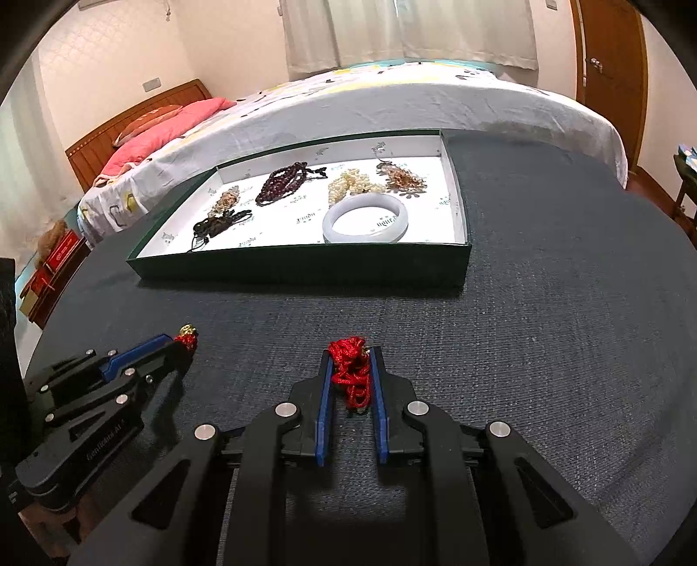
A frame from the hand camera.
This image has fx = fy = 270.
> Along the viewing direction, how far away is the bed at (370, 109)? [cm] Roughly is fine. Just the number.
39
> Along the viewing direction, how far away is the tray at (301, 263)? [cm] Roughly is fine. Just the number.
16
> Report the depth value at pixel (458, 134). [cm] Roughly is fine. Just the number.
35
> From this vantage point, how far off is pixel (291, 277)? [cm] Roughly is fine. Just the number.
18
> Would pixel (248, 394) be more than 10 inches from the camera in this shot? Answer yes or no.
no
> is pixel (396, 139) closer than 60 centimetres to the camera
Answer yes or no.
yes
